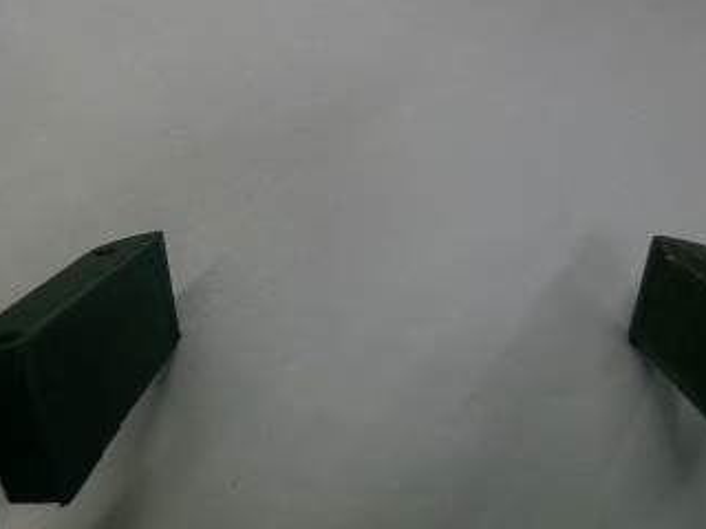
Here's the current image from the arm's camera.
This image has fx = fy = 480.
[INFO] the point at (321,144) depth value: 11.9 cm.
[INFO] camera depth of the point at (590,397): 9.2 cm.
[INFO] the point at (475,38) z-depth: 13.4 cm.
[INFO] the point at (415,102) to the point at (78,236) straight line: 8.7 cm.
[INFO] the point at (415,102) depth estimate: 12.4 cm.
